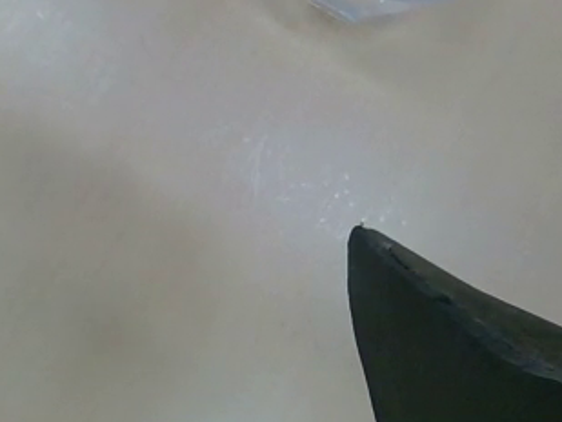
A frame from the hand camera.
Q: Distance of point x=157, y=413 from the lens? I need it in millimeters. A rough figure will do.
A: Approx. 289 mm.
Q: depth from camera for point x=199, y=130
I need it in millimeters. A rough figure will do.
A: Approx. 287 mm.
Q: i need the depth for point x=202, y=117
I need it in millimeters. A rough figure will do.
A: Approx. 287 mm.
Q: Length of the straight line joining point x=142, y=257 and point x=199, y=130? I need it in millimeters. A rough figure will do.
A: Approx. 56 mm.
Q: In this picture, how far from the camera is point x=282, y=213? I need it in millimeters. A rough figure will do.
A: Approx. 294 mm.
